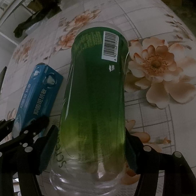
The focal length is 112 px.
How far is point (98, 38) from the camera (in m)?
0.105
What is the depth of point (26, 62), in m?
0.317
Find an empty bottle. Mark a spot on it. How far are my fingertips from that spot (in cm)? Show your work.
Where the fingertips would meet: pixel (90, 130), depth: about 12.9 cm
Empty bottle: pixel (97, 92), depth: about 9.3 cm
Ahead = object depth - fingertip depth = 9.3 - 12.9 = -3.6 cm
Right of the fingertips: about 0.6 cm
Down from the fingertips: about -4.2 cm
Straight-line distance = sqrt(ahead^2 + right^2 + down^2) = sqrt((-3.6)^2 + 0.6^2 + (-4.2)^2) = 5.6 cm
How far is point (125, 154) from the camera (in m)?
0.087
